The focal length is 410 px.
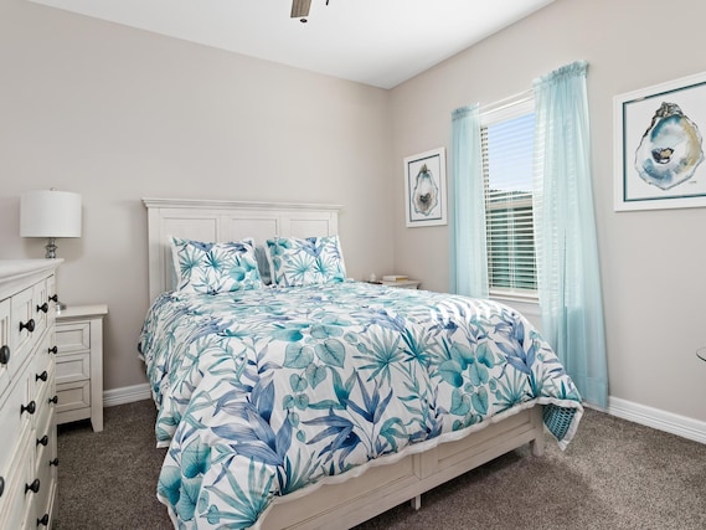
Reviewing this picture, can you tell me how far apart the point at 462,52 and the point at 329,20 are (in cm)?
124

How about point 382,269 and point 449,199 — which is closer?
point 449,199

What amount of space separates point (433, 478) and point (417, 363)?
0.50m

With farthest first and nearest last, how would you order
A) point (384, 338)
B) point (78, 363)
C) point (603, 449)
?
point (78, 363), point (603, 449), point (384, 338)

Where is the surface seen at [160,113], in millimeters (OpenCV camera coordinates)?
(-1493, -1178, 3231)

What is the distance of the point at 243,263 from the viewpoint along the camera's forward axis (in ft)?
9.60

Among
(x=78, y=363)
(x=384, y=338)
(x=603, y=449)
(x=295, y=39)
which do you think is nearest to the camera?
(x=384, y=338)

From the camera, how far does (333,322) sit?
1.68 m

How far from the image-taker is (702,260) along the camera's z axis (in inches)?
84.5

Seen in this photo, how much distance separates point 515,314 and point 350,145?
2773mm

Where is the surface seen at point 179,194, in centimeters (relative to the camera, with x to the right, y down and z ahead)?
(-139, -57, 332)

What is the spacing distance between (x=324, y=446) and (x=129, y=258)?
249 cm

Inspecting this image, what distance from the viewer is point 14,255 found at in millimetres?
2753

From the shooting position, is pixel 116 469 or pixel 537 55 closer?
pixel 116 469

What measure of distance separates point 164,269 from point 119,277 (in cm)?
30

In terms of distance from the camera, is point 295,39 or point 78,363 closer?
point 78,363

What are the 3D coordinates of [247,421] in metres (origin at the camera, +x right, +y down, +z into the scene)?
(-0.32, 0.48, 1.25)

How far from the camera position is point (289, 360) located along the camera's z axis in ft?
4.59

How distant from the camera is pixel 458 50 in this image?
355cm

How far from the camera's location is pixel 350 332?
5.16 ft

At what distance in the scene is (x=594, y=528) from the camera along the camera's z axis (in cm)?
151

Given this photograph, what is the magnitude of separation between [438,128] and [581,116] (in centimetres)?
145

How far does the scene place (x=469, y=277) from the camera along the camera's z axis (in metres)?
3.47
